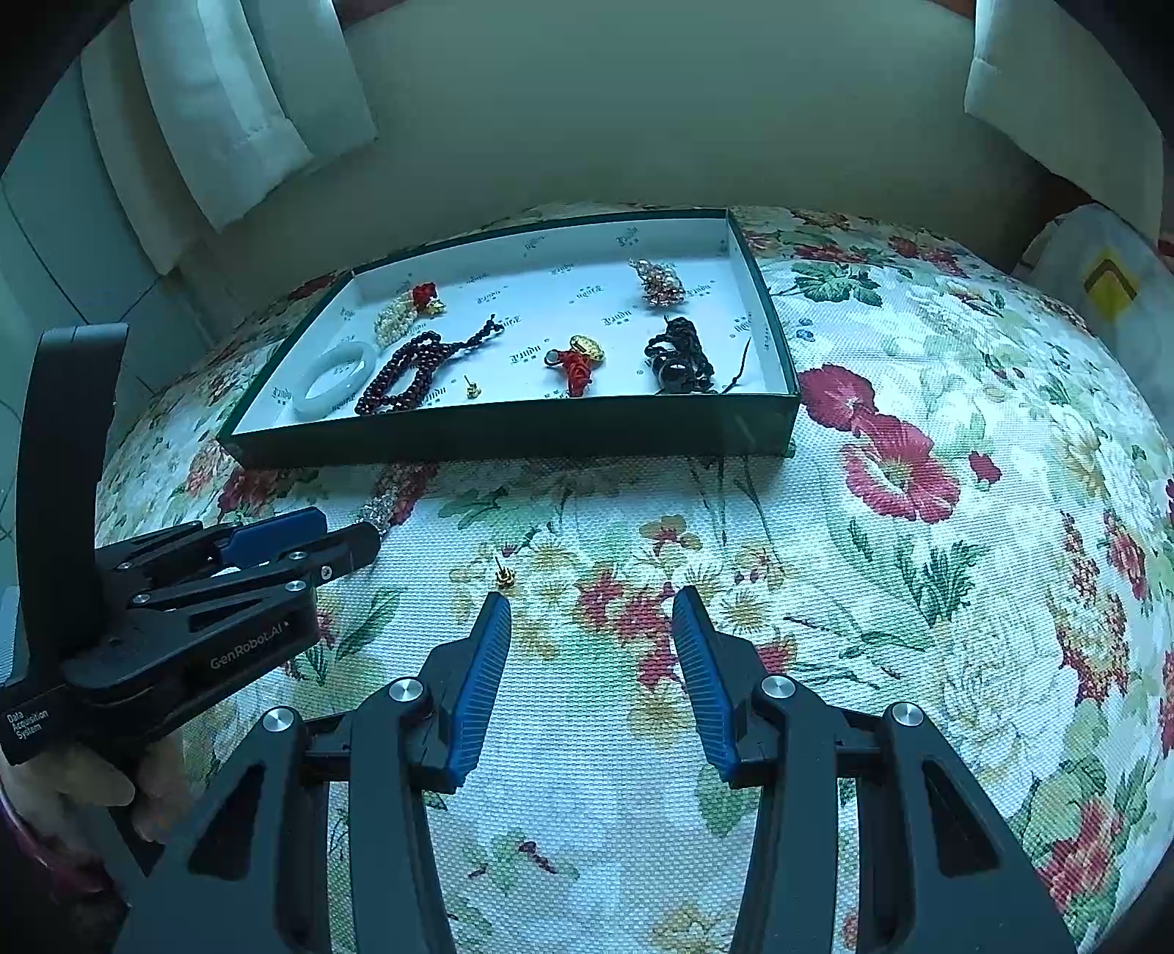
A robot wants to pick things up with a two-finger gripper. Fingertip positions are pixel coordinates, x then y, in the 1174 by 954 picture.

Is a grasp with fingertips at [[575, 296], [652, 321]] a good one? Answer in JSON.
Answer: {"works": false, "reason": "misses"}

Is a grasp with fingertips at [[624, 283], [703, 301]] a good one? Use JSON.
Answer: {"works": true}

